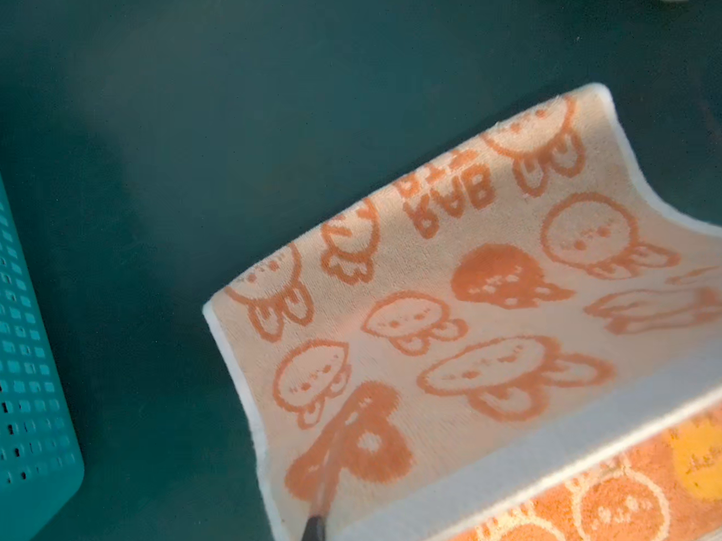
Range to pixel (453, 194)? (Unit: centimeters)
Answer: about 23.7 centimeters
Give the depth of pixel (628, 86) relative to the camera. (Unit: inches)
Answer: about 10.4 inches
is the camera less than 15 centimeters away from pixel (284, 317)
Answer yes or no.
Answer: no
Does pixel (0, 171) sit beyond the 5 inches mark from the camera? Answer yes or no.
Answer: yes
